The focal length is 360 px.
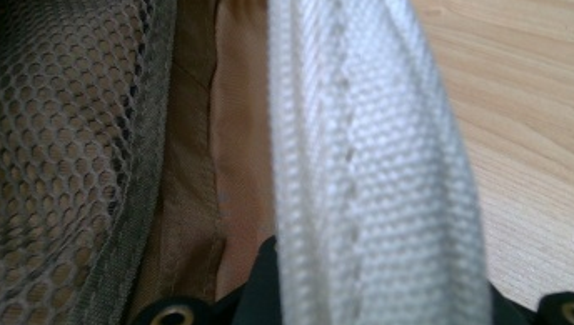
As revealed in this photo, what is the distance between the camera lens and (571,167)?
0.516 ft

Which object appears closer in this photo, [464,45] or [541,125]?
[541,125]

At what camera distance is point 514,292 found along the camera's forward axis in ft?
0.450

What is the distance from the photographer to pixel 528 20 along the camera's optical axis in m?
0.207

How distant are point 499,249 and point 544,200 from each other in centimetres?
3.2

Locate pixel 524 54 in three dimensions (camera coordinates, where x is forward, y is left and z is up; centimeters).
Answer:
(19.5, -13.3, 6.1)

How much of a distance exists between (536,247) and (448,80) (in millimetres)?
96

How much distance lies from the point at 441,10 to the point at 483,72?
0.057 m

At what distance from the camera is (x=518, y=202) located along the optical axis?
0.506 ft

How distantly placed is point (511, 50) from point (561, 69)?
27 millimetres

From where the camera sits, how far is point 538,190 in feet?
0.509

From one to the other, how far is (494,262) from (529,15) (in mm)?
157

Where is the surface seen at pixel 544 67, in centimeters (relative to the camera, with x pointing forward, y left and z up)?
(18.8, -13.9, 5.1)

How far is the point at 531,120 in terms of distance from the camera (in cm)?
17.3

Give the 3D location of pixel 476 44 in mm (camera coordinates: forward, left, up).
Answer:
(205, -111, 69)

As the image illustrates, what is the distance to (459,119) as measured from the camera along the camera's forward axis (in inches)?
7.13

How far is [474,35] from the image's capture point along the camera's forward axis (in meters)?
0.209

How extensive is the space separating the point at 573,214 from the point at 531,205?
0.63 inches

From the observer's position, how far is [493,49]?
20.1 centimetres
